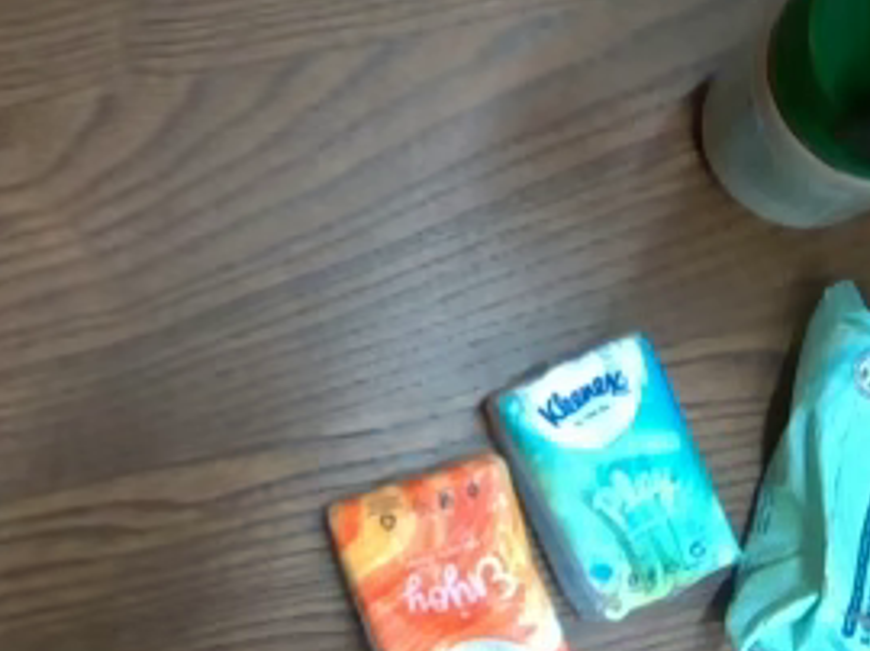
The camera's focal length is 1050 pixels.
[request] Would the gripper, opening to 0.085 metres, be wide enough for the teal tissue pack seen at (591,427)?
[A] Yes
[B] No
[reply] A
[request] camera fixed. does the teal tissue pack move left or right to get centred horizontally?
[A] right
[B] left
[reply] B
